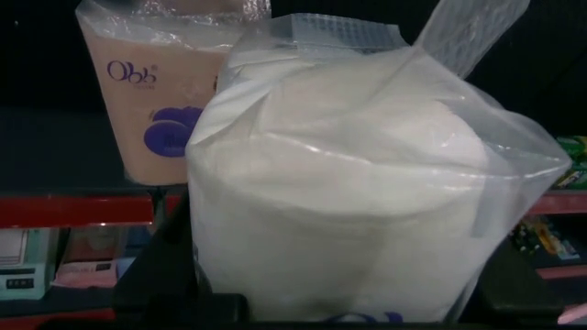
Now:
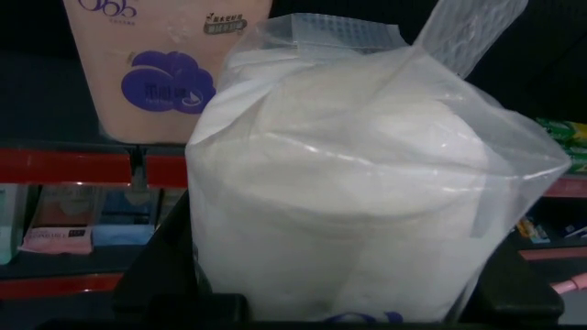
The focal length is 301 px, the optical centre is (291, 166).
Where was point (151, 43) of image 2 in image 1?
[169, 102]
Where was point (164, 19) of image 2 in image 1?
[179, 82]
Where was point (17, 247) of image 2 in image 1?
[50, 283]
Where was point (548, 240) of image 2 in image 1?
[578, 256]
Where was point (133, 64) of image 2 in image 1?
[154, 119]
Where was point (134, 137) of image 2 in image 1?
[155, 180]
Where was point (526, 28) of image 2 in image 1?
[525, 48]
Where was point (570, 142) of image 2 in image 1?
[581, 157]
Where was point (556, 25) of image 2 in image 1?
[554, 42]
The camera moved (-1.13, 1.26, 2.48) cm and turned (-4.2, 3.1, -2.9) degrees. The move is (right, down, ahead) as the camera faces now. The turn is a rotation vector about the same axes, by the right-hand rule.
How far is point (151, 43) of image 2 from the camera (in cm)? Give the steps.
In image 1: (169, 102)
Lens distortion: small
With the camera's turn undone = (169, 102) rotated by (4.2, -3.1, 2.9) degrees = (151, 70)
Parallax in y = 70 - 43 = 27 px
Pixels from centre = 70 - 166 = -96 px
Depth = (focal length * move down - pixels from centre * move ahead) / parallax = (301 * 1.26 - (-96) * 2.48) / 27 = (379.26 - (-238.08)) / 27 = 617.34 / 27 = 22.9 cm
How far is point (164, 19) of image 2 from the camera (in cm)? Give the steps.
In image 1: (179, 82)
Lens distortion: small
With the camera's turn undone = (179, 82) rotated by (4.2, -3.1, 2.9) degrees = (162, 49)
Parallax in y = 49 - 19 = 30 px
Pixels from centre = 49 - 166 = -117 px
Depth = (focal length * move down - pixels from centre * move ahead) / parallax = (301 * 1.26 - (-117) * 2.48) / 30 = (379.26 - (-290.16)) / 30 = 669.42 / 30 = 22.3 cm
